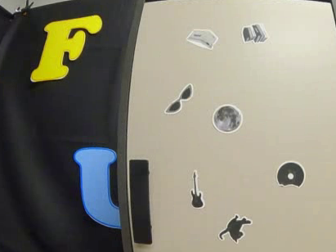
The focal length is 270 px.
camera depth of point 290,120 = 36.9 cm.
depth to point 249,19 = 41.6 cm.
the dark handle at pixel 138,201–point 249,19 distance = 38.5 cm.
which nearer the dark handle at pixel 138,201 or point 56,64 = The dark handle at pixel 138,201.
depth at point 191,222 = 37.3 cm.
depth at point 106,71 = 96.9 cm.
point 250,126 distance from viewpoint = 38.1 cm.
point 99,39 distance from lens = 100.9 cm.
